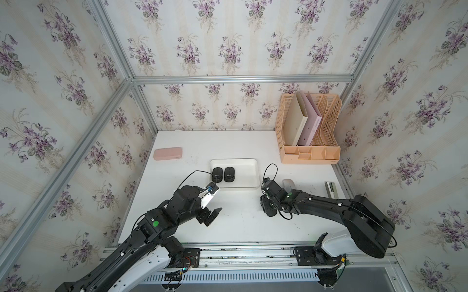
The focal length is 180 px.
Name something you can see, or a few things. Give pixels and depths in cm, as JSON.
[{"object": "small black mouse with logo", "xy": [217, 174], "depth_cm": 97.9}, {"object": "black rounded wireless mouse", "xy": [229, 174], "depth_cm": 97.0}, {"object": "pink folder", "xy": [314, 117], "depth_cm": 89.4}, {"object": "peach desk file organizer", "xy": [324, 148], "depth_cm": 102.4}, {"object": "beige folder", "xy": [295, 115], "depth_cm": 102.5}, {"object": "pink rectangular case", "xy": [171, 153], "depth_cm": 107.9}]
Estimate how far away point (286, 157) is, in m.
1.01
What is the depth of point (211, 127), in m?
1.24
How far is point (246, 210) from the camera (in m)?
0.88
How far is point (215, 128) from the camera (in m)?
1.25
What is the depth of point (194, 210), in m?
0.58
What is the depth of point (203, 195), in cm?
59.9
